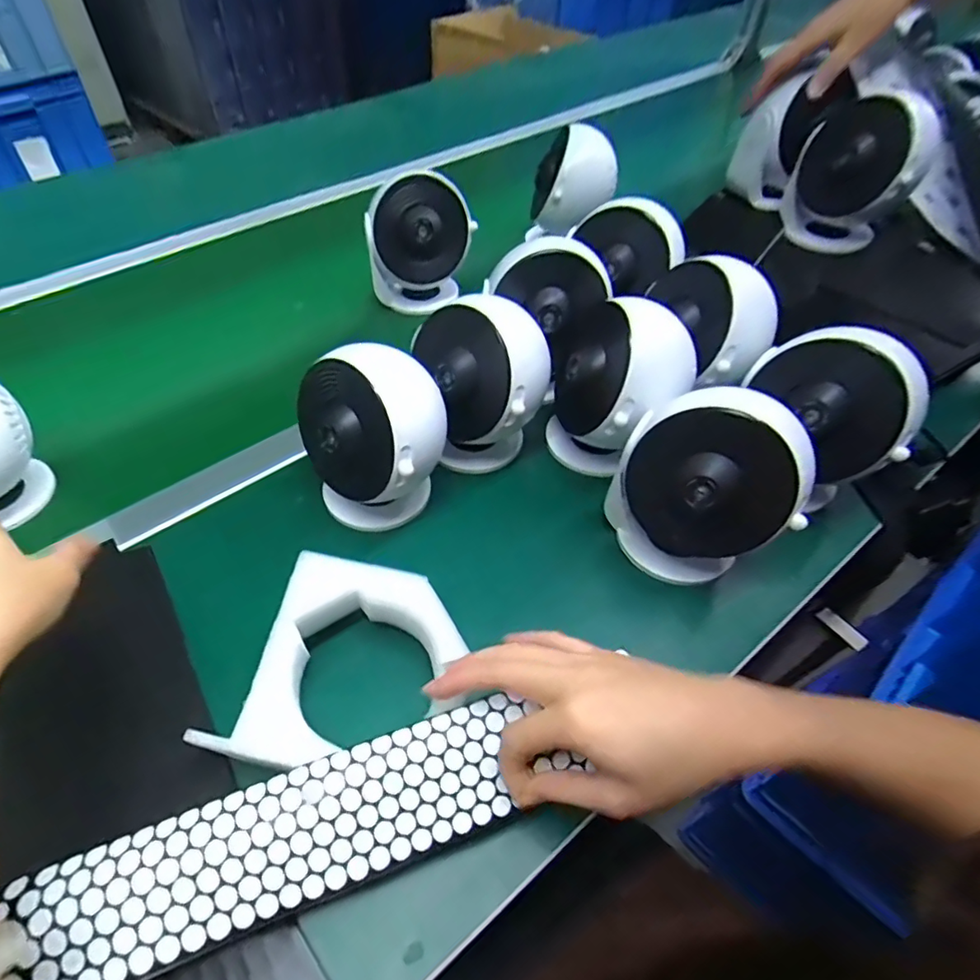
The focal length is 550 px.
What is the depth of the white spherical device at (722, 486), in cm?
36.3
